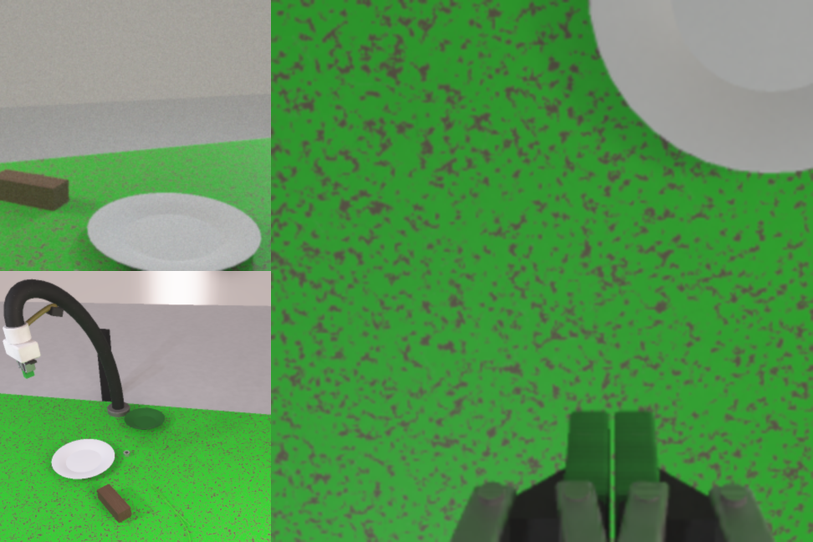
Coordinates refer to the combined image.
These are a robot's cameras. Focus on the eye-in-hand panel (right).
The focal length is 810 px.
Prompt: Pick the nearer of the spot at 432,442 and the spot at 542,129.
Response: The spot at 542,129

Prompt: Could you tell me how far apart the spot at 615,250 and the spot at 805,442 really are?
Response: 7.0 in

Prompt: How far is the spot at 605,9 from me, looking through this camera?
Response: 16.1 in

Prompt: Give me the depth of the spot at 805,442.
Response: 20.3 in

